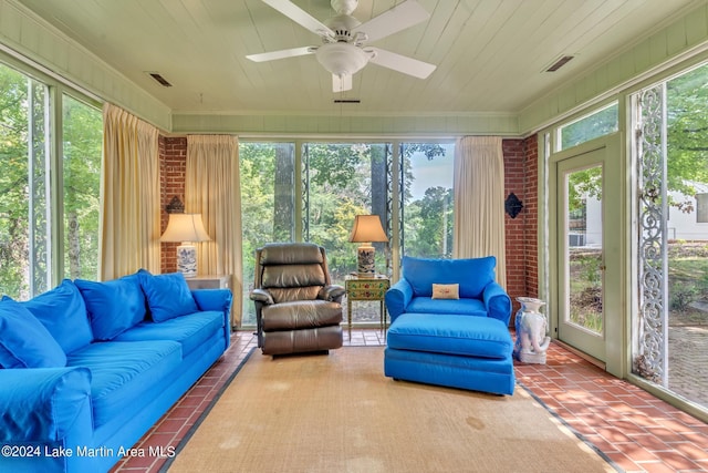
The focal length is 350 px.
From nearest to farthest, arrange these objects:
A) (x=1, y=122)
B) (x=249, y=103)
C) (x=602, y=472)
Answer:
1. (x=602, y=472)
2. (x=1, y=122)
3. (x=249, y=103)

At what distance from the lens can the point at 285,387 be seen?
2.74 m

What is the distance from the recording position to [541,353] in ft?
10.6

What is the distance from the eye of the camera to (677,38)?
7.66 feet

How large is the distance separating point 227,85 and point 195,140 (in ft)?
3.47

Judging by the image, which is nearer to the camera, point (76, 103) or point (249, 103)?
point (76, 103)

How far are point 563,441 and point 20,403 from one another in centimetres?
265

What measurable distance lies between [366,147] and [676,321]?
3400 millimetres

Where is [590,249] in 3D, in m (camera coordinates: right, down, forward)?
(2.27, 0.13, 3.35)

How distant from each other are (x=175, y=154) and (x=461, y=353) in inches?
154

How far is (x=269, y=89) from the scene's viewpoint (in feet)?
11.5

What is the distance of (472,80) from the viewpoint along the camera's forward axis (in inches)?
132

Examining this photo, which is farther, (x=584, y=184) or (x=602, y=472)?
(x=584, y=184)

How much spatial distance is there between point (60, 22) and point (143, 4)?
723 millimetres

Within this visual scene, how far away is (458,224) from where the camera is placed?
4336 mm

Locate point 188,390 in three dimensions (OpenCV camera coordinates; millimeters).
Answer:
(-1281, 1191, 2701)

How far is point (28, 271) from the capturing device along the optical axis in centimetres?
242

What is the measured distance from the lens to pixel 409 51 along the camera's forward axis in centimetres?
278

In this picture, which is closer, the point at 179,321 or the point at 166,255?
the point at 179,321

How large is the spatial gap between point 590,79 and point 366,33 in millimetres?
2434

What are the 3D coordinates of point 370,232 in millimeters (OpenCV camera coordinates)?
(179, -49, 3891)

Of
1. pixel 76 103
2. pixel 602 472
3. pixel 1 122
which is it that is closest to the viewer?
pixel 602 472

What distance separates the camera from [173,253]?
4.27 metres
